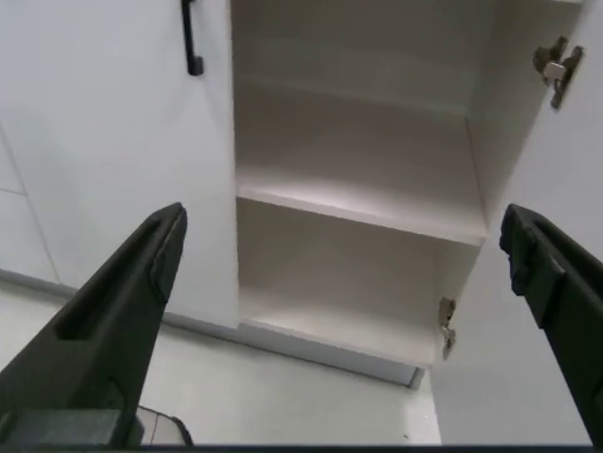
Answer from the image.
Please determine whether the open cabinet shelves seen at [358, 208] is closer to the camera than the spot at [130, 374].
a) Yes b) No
b) No

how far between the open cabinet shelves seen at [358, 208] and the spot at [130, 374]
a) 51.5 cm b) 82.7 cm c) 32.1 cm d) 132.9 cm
a) 51.5 cm

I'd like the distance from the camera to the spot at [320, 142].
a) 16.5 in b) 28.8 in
b) 28.8 in

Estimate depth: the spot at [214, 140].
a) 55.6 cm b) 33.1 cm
a) 55.6 cm

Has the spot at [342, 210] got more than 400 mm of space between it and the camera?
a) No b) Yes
b) Yes

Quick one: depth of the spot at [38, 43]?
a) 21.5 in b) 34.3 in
a) 21.5 in

